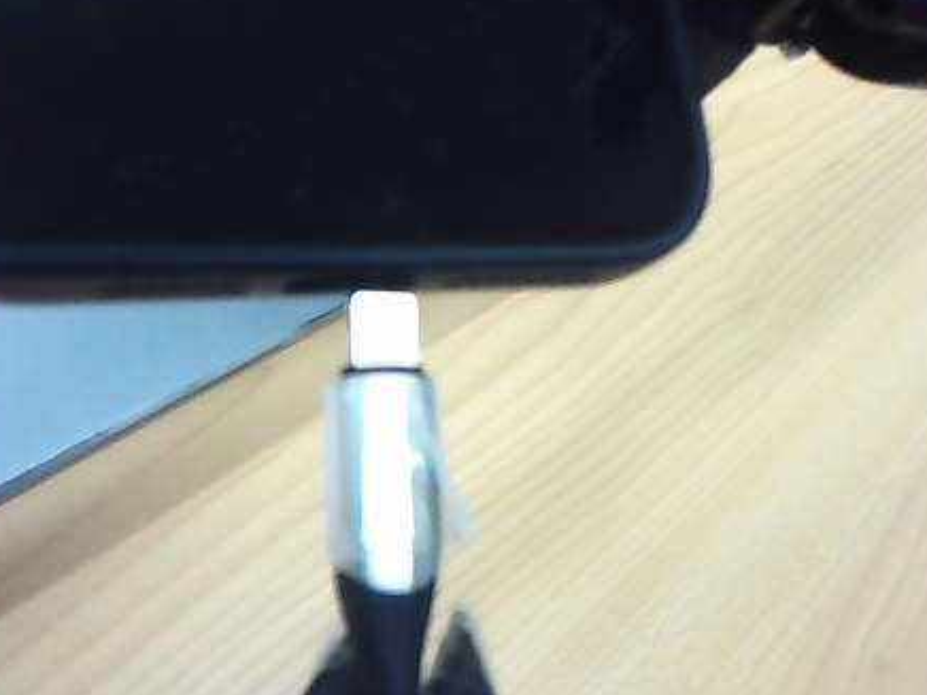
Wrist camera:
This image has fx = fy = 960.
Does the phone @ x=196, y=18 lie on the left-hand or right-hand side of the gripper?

With the gripper as reference, the phone @ x=196, y=18 sits to the left.

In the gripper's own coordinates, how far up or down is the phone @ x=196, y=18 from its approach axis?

The TCP, moving up or down in the gripper frame to center on the phone @ x=196, y=18, needs to go 2.2 inches up.

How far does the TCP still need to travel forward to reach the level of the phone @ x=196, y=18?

The fingertips would draw level with the phone @ x=196, y=18 after a forward move of 0.8 inches.

